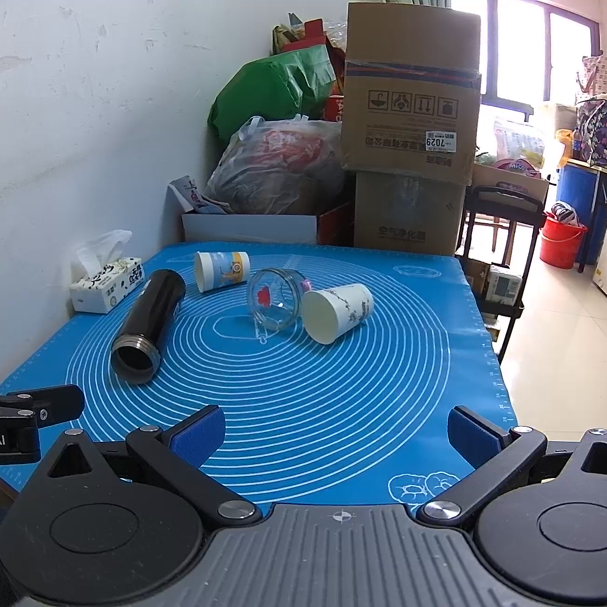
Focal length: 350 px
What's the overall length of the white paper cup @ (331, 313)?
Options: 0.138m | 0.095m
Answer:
0.095m
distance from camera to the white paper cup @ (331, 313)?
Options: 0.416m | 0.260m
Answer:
0.416m
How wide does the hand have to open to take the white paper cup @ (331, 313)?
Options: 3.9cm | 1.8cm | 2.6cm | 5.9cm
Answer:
5.9cm
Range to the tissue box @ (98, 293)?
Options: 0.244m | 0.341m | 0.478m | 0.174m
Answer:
0.478m
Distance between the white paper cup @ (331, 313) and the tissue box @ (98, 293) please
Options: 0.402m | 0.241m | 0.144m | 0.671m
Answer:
0.402m
